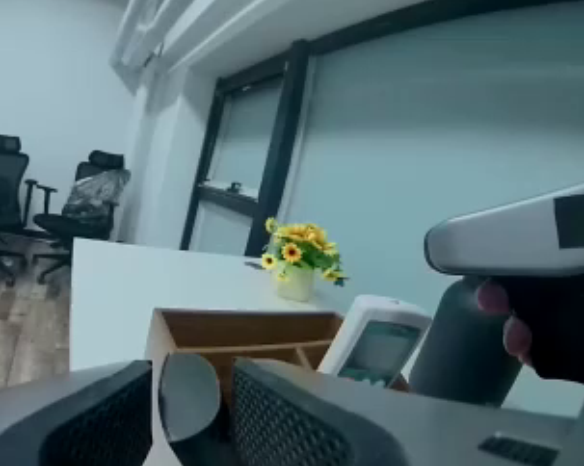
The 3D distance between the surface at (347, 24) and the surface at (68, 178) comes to 2.776 metres.
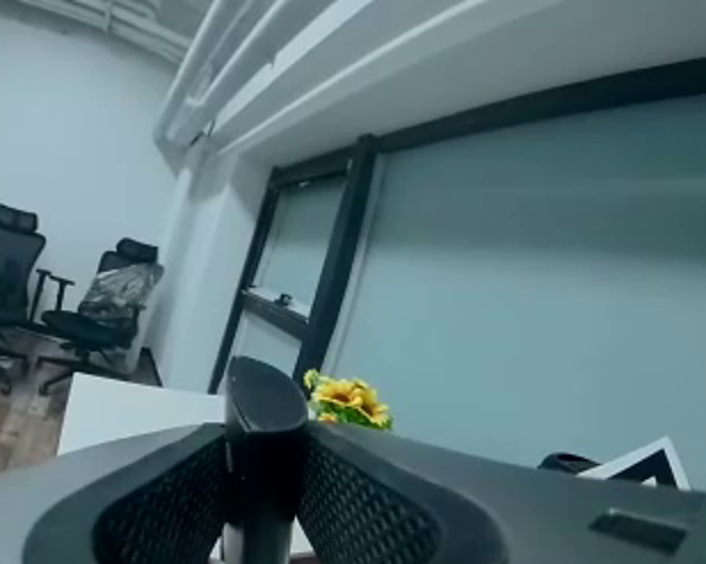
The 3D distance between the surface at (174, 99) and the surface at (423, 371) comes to 2.060 metres.
